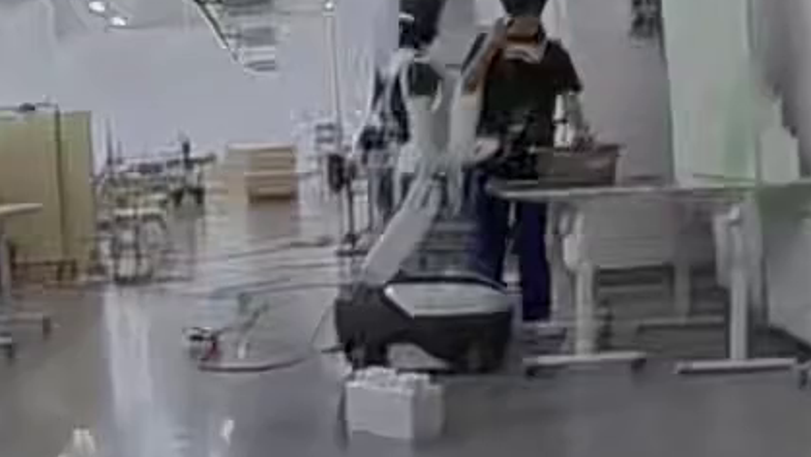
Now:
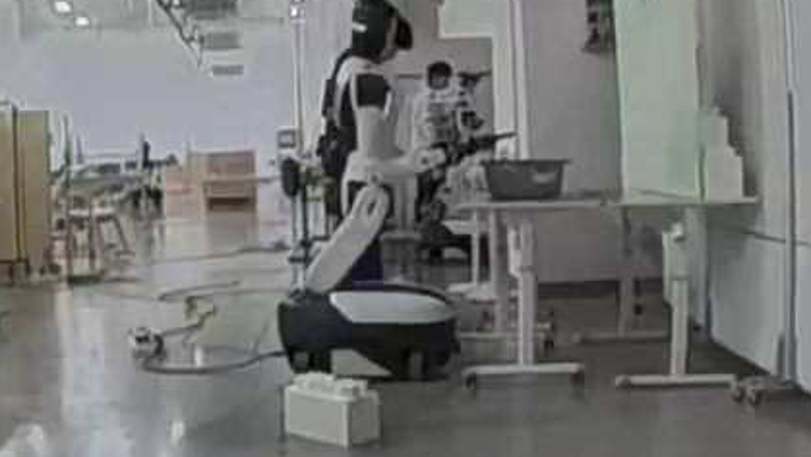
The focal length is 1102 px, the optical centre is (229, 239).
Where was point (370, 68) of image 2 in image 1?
[419, 59]
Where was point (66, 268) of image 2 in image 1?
[113, 268]
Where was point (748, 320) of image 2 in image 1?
[806, 302]
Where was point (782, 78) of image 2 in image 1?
out of view
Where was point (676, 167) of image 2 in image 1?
[731, 149]
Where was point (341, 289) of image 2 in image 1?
[397, 282]
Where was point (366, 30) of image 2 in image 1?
[415, 20]
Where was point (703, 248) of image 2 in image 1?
[758, 231]
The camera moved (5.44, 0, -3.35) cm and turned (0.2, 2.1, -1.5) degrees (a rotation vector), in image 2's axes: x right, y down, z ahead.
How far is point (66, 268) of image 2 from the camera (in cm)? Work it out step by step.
Match in image 1: (113, 268)
Lens distortion: small
With the camera's turn undone = (113, 268) rotated by (-0.2, -2.1, 1.5) degrees = (71, 268)
Disparity in x = 71 - 66 = 5 px, too small to triangulate
Estimated depth: about 743.5 cm
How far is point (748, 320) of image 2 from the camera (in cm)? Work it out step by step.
Match in image 1: (806, 302)
Lens distortion: too large to triangulate
Estimated depth: about 401.1 cm
